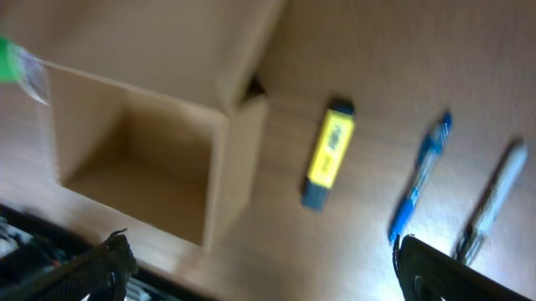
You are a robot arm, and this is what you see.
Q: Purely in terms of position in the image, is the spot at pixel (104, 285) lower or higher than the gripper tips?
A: In the image, the spot at pixel (104, 285) appears lower than the gripper tips.
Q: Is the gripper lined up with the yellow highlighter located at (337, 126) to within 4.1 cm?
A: no
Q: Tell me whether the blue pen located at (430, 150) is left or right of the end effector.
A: Right, that's it.
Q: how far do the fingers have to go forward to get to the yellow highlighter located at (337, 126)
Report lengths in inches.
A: That'd be 6.9 in.
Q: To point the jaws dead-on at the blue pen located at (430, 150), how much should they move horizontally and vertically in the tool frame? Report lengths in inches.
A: It's 6.0 in right and 1.3 in down.
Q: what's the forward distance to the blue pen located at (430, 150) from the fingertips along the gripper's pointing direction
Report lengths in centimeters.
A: About 15.8 cm along the axis.
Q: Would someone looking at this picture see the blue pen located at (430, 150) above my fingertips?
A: Yes.
